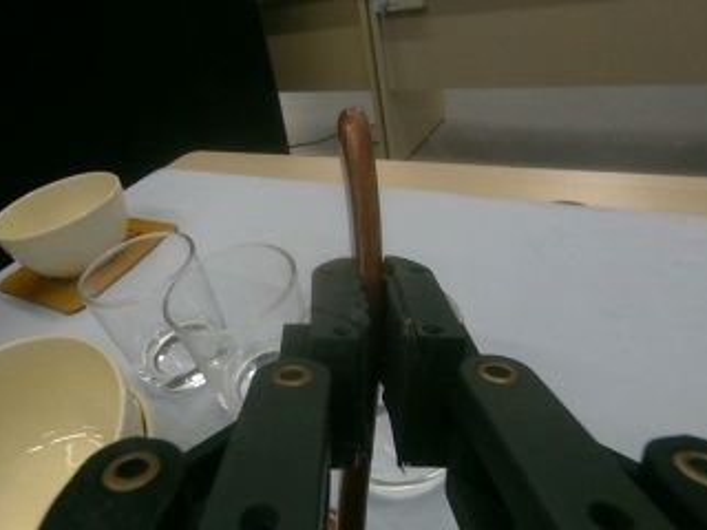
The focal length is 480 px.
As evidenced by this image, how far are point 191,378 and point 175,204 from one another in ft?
0.967

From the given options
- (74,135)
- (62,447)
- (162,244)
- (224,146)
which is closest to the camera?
(62,447)

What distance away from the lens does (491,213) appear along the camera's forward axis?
416 millimetres

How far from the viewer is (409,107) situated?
1.997 meters

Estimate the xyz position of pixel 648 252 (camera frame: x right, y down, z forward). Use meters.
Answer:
(0.203, -0.008, 0.343)

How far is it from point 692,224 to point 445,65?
1.432 m

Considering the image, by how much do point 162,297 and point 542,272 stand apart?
0.827 ft

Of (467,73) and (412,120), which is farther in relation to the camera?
(412,120)

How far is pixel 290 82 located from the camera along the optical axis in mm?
1981

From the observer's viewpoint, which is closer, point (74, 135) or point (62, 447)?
point (62, 447)

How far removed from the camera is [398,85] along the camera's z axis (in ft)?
5.794

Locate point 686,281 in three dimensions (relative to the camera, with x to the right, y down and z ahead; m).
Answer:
(0.210, 0.010, 0.315)

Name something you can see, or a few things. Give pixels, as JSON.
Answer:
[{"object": "handle", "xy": [361, 199]}]

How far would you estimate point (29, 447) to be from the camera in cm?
24.3

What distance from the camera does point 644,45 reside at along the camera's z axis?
1359mm

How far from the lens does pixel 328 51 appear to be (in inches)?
71.21

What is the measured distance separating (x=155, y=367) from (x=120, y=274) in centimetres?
6.6

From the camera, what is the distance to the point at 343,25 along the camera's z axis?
5.618ft
